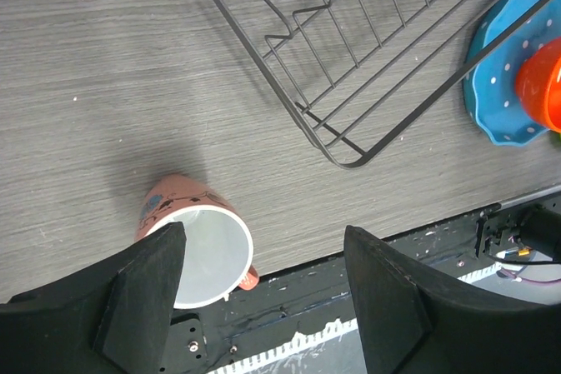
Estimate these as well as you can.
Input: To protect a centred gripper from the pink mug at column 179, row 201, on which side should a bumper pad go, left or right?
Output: Left.
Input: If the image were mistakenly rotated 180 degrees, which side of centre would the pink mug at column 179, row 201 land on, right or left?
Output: Right.
